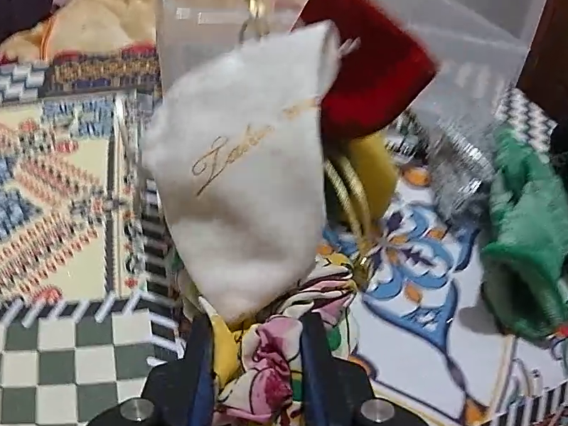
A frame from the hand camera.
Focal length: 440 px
Operator: Hey, how wide's the white plush cloth? Tell me briefly.
Robot: Width-wise, the white plush cloth comes in at 5.9 cm.
Operator: Is it the white plush cloth or the red pouch at pixel column 387, row 67 that's closer to the camera? Use a full sentence.
Robot: In the comparison between the white plush cloth and the red pouch at pixel column 387, row 67, the closer to the camera is the white plush cloth.
